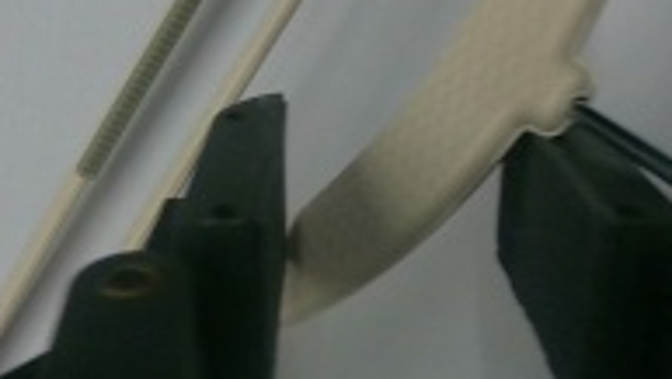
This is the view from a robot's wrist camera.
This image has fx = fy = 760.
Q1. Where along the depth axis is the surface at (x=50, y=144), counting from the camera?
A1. 9.3 in

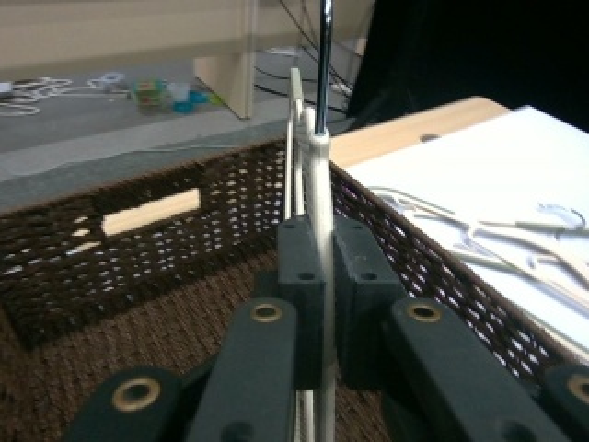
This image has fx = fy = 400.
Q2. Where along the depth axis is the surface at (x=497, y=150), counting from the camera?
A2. 24.2 in

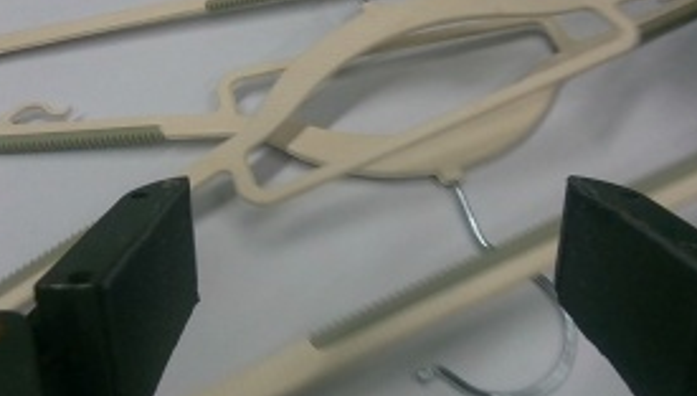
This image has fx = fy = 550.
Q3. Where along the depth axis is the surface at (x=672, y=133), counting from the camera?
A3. 8.7 in

